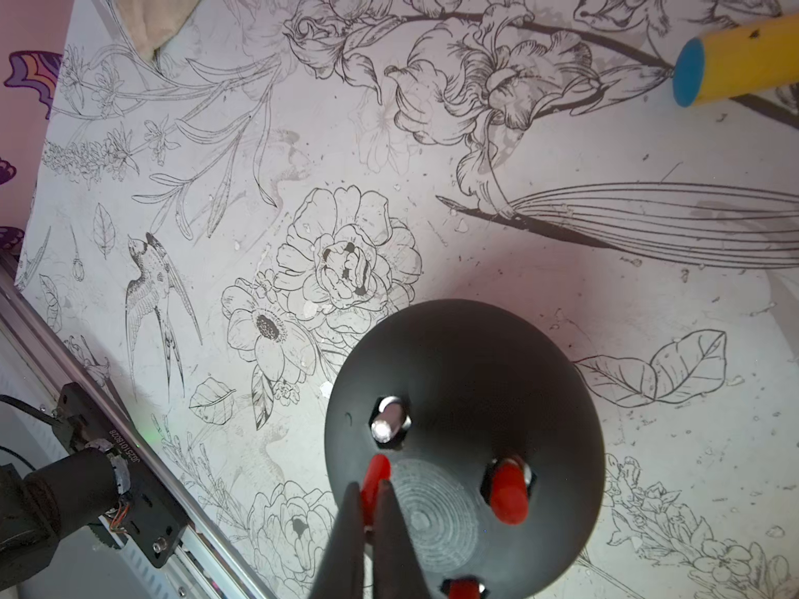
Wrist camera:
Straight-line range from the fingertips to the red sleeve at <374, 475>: 0.7 cm.
